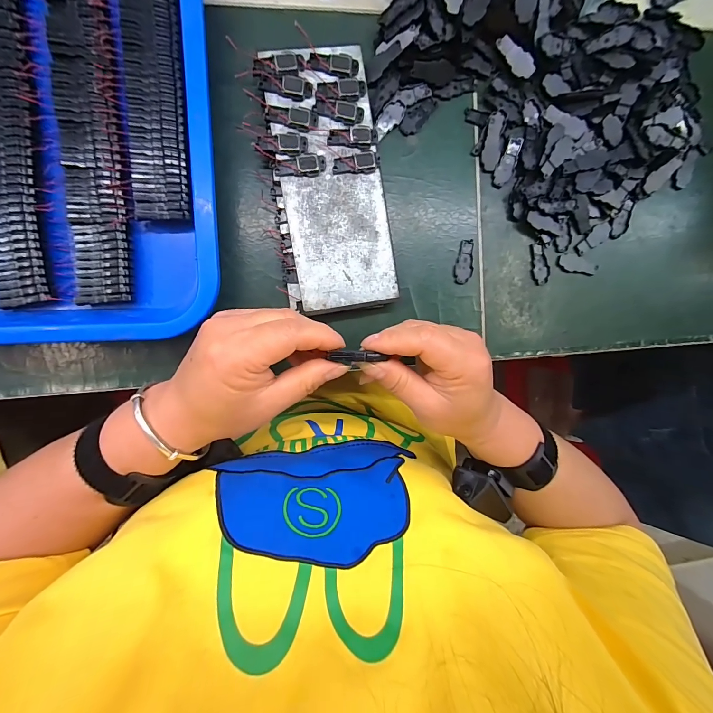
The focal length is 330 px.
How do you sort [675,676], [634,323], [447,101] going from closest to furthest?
1. [675,676]
2. [447,101]
3. [634,323]

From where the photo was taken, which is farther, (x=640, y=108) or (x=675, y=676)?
(x=640, y=108)

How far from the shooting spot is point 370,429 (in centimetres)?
30.2

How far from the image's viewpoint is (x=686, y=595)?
1.044m

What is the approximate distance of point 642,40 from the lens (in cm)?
28.9

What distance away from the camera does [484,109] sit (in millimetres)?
293

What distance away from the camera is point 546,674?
0.521 feet

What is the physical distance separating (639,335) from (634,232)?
0.329ft

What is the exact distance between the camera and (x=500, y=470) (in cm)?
28.0

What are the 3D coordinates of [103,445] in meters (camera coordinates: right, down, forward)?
(-0.160, 0.056, 0.211)

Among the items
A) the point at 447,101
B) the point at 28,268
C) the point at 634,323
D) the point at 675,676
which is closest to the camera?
the point at 675,676

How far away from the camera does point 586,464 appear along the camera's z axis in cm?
29.3

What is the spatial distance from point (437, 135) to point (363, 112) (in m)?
0.071

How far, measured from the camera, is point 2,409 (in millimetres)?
425

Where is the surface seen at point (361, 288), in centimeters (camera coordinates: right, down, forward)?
(0.4, -5.6, 27.4)

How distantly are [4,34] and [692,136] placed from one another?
21.90 inches

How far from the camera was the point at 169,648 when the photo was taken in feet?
0.508

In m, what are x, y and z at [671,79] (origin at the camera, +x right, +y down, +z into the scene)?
(0.282, -0.248, 0.298)

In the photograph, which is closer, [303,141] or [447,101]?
[303,141]

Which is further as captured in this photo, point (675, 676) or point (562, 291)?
point (562, 291)

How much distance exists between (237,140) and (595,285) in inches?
13.52

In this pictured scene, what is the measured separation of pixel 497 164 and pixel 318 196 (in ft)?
0.536

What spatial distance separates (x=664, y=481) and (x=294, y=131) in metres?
0.762
